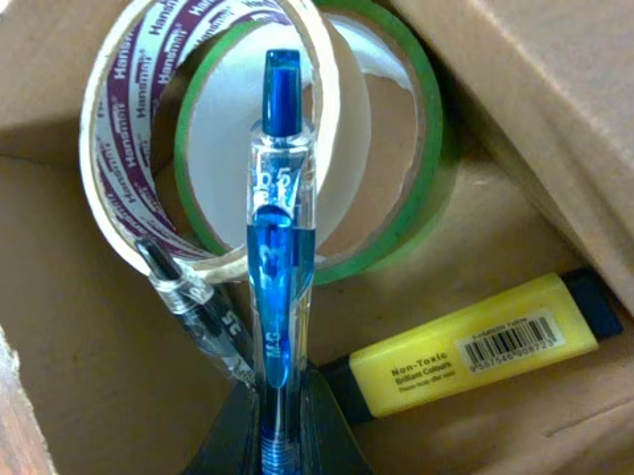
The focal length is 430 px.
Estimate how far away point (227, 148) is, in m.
0.157
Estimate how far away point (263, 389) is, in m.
0.082
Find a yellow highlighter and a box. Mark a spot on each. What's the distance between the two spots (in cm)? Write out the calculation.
Yellow highlighter: at (540, 323), depth ≈ 13.3 cm
Box: at (118, 396), depth ≈ 13.2 cm
Difference in the image plane ≈ 13.3 cm
Depth difference = 13.3 - 13.2 = 0.1 cm
Distance = √(difference in the image plane² + depth difference²) = √(13.3² + 0.1²) = 13.3 cm
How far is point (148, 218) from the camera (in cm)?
14.3
